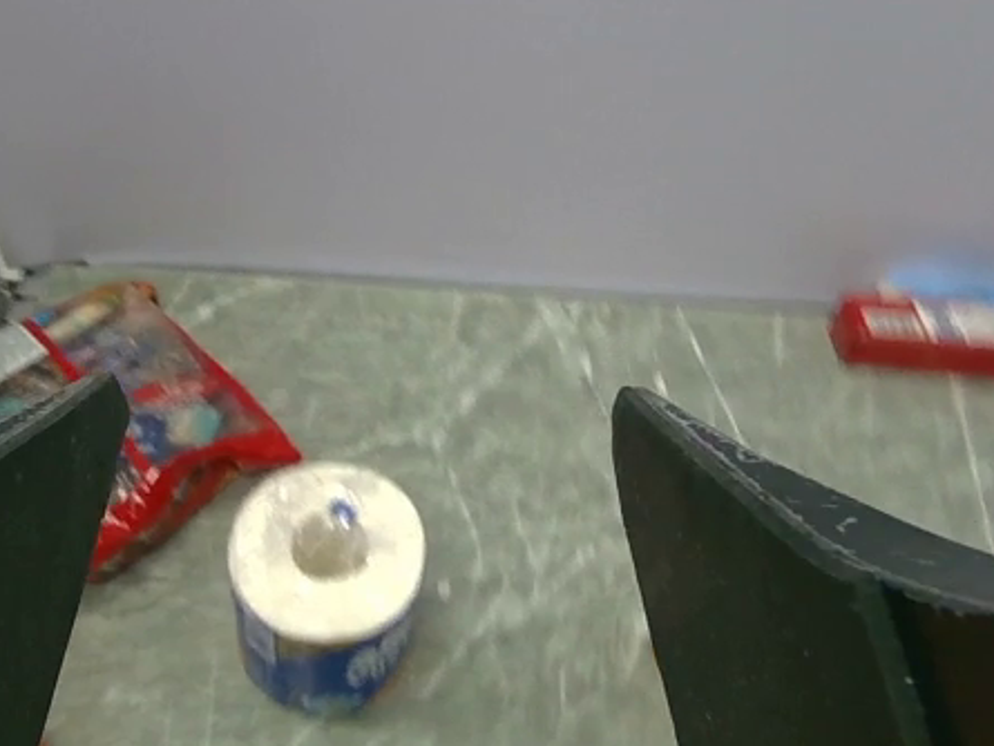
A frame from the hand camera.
Moving the toilet-paper roll away from the photo's centre by pushing: which side is the pusher on, right or left?
(A) right
(B) left
A
With the gripper at the image centre, which of its sides is more likely to bump the toilet-paper roll, left or right?
(A) right
(B) left
B
